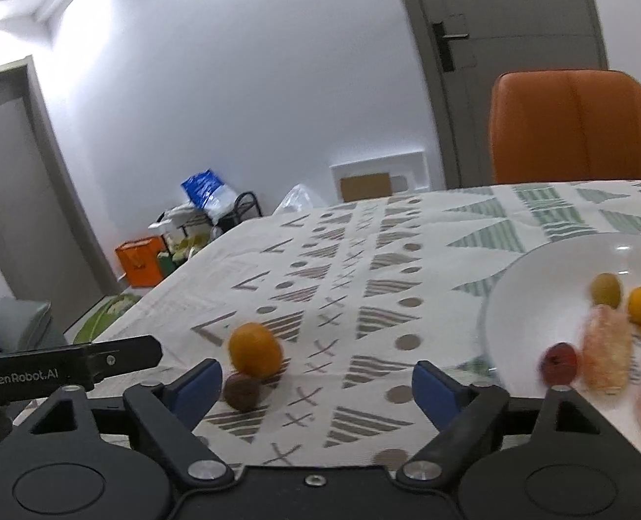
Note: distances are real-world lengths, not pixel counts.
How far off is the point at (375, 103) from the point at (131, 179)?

Approx. 1.65 meters.

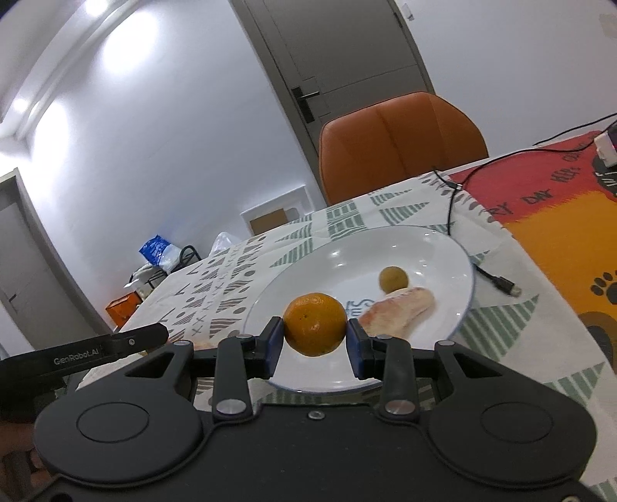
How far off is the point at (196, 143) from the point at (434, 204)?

Approx. 1.68 meters.

